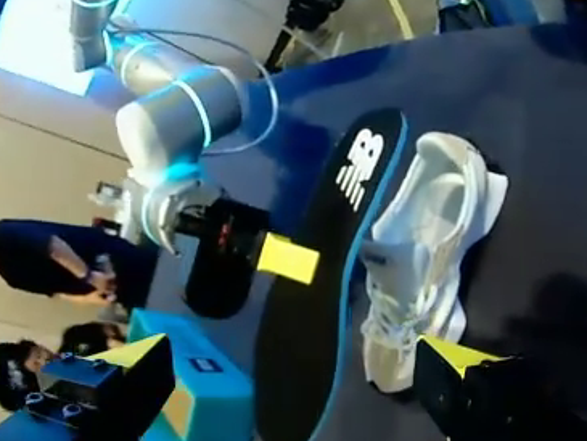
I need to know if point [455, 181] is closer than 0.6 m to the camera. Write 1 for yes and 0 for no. 1
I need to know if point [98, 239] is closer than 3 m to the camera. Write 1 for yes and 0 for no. 1
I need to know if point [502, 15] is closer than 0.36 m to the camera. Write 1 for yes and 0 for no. 0
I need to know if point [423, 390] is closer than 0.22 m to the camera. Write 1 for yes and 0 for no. 1
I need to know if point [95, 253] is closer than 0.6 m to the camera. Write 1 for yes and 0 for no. 0
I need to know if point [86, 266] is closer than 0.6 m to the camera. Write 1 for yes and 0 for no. 0
